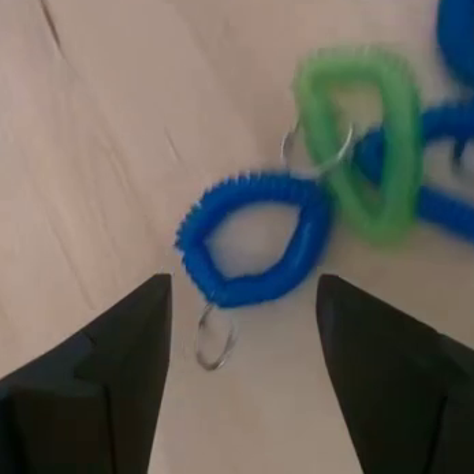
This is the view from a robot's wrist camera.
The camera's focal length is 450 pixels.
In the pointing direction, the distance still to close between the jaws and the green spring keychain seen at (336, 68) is 5.1 cm.
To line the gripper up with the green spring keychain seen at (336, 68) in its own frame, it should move 2.9 cm right and 5.4 cm up.
